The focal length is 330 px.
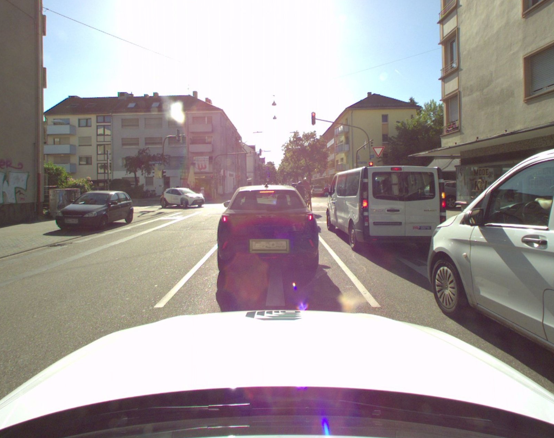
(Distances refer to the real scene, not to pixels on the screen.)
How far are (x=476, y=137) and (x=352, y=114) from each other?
35.2 meters

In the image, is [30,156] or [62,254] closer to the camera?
[62,254]

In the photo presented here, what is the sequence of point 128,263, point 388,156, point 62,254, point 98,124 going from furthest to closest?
point 98,124 → point 388,156 → point 62,254 → point 128,263

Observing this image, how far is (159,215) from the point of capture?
18665 millimetres

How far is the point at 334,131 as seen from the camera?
59.4 m

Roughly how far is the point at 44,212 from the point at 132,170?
23.1 meters

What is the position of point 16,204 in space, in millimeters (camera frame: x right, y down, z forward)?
(-11034, -630, 13885)

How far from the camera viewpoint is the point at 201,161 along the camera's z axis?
147 feet

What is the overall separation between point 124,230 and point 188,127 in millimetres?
37772

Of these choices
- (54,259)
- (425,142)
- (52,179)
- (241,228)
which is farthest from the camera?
(425,142)

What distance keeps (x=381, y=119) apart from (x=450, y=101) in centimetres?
3285

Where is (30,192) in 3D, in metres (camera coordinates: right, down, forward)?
(-11.06, -1.19, 14.66)

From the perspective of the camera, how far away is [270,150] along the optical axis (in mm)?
40300

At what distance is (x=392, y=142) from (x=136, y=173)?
35.8 metres

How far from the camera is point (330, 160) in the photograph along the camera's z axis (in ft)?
198

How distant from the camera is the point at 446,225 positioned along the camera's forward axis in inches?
163

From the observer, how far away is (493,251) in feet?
10.6

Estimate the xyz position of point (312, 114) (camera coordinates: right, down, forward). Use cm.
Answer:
(246, -718, 2255)

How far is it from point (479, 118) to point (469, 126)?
0.70 m

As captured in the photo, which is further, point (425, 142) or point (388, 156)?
point (388, 156)

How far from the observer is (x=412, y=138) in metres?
40.7

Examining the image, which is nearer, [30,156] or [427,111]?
[30,156]

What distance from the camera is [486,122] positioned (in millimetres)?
12842
